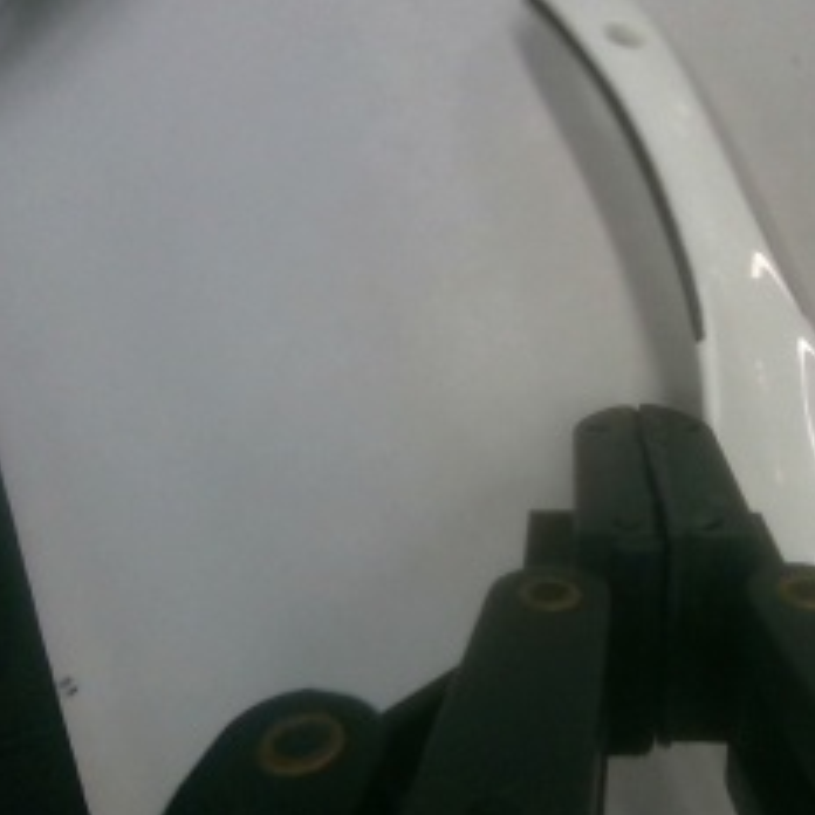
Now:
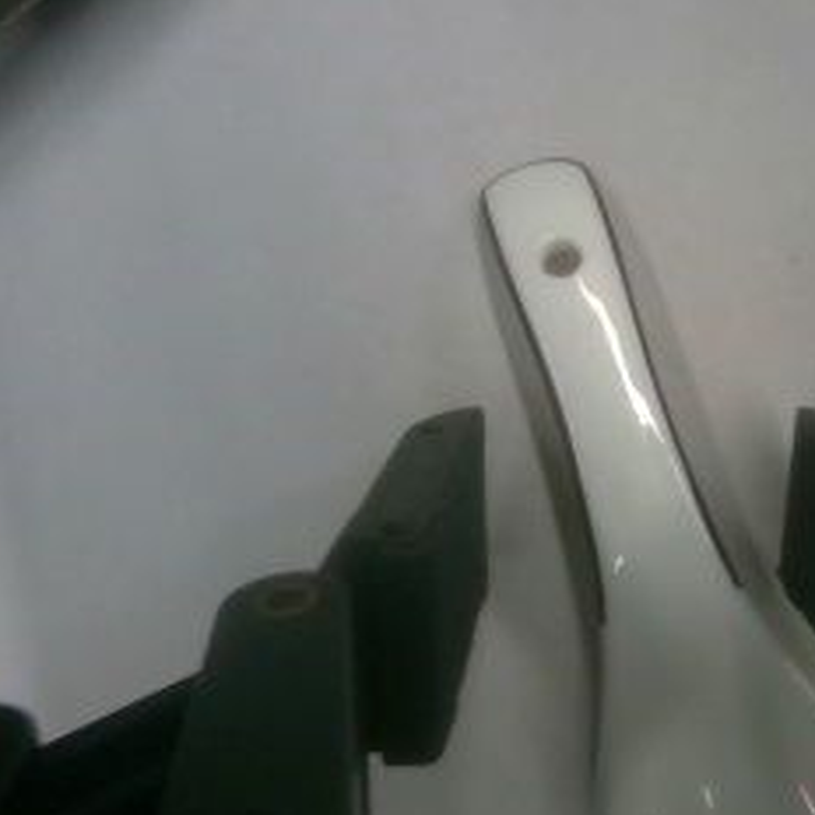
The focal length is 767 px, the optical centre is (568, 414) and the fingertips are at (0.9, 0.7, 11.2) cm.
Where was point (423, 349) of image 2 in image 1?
[470, 174]
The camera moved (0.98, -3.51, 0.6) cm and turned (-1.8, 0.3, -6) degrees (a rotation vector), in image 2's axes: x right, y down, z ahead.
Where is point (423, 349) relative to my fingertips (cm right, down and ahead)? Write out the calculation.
In image 1: (470, 174)
Lens distortion: small
With the camera's turn undone = (470, 174) rotated by (1.8, -0.3, 6) degrees = (492, 138)
Parallax in y = 138 − 349 = -211 px
Pixels from centre = 138 − 414 = -276 px
Depth = (focal length × move down − pixels from centre × move ahead) ÷ parallax = (767 × (-3.51) − (-276) × 0.6) ÷ (-211) = (-2692.17 − (-165.6)) ÷ (-211) = -2526.57 ÷ (-211) = 12.0 cm
Right of the camera = (x − centre x) × depth ÷ focal length = (423 − 568) × 12.0 ÷ 767 = -2.3 cm
Down from the camera = (y − centre y) × depth ÷ focal length = (349 − 414) × 12.0 ÷ 767 = -1.0 cm
From the fingertips = (right, down, depth) − fingertips = (-2.3, -1.0, 12.0) − (0.9, 0.7, 11.2) = (-3.2, -1.7, 0.8) cm
Would closing now pinch that exact spot? maybe
